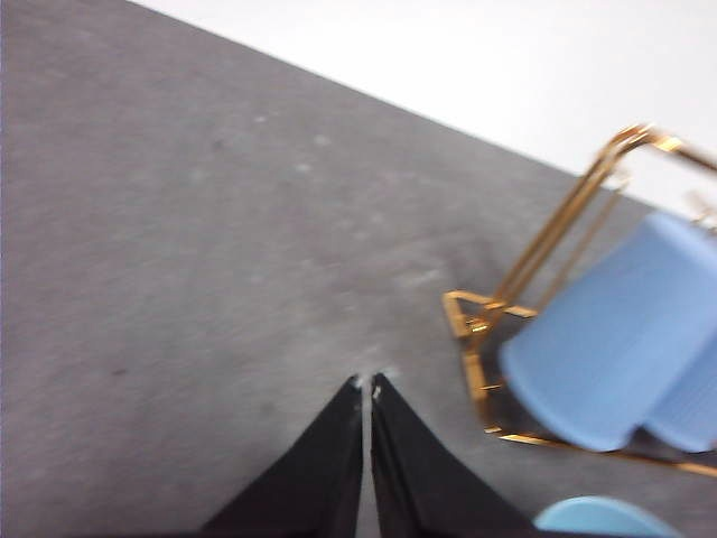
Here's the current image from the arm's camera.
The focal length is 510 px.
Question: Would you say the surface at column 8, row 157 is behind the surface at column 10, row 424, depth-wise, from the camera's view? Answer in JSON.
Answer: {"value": true}

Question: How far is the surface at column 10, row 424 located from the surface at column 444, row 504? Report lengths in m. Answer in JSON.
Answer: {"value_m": 0.211}

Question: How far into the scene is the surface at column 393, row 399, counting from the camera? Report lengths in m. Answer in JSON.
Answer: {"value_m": 0.107}

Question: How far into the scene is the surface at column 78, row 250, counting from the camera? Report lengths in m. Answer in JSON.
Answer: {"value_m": 0.293}

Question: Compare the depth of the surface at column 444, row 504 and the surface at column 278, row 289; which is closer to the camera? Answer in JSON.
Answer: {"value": "surface at column 444, row 504"}

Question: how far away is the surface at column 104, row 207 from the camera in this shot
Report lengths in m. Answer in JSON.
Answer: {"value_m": 0.329}

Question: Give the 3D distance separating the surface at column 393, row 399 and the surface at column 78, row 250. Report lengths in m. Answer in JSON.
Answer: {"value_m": 0.255}

